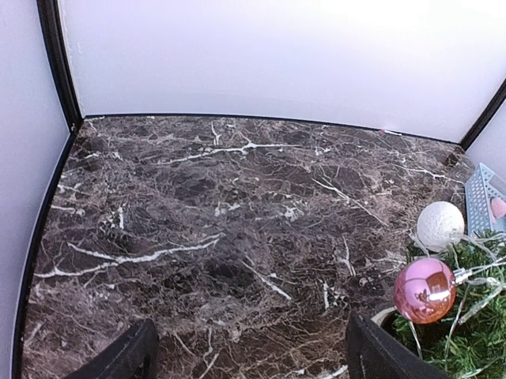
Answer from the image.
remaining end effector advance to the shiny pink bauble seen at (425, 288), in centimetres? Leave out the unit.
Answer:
4.3
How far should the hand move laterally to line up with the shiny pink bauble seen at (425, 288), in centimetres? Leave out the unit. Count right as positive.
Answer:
11.5
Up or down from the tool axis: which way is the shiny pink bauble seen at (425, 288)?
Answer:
down
